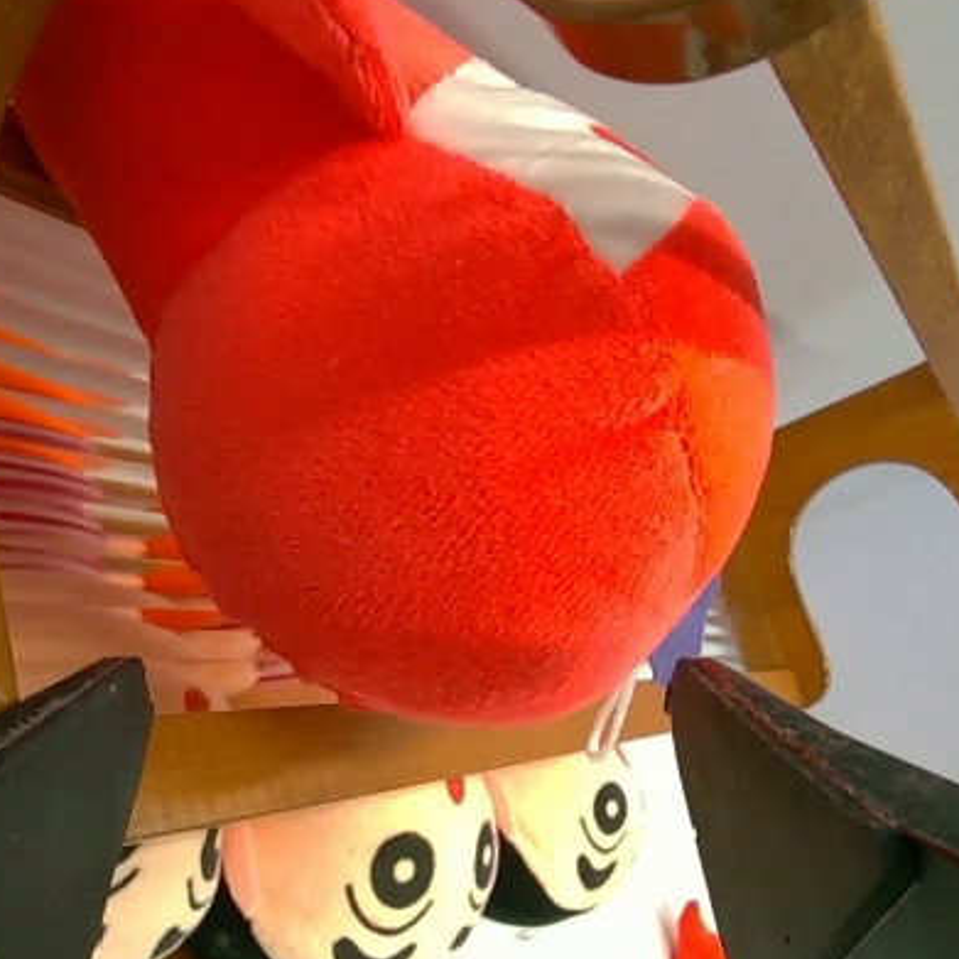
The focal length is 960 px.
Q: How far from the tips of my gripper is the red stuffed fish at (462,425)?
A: About 1.6 inches straight-line.
